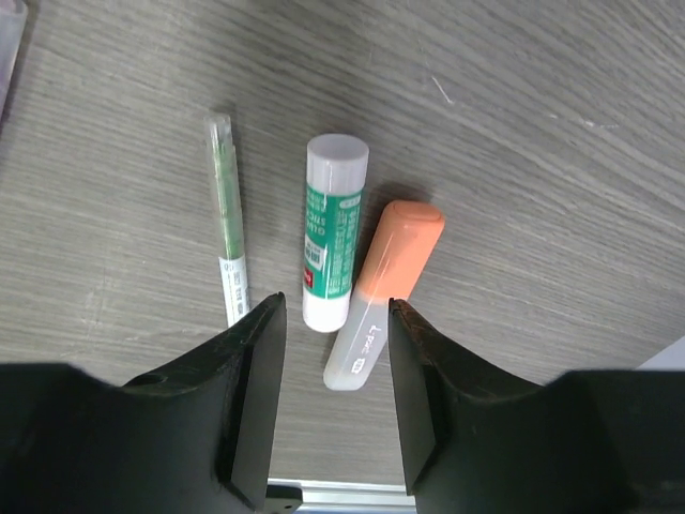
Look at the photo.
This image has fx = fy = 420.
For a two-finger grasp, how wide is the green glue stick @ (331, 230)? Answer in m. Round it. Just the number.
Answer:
0.02
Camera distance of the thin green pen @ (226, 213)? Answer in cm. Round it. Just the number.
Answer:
14
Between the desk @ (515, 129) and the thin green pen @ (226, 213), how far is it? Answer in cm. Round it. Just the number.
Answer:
11
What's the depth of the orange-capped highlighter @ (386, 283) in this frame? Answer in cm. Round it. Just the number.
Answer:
17
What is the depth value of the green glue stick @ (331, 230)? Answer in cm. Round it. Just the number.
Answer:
14
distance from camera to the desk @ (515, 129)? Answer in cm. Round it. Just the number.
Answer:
15
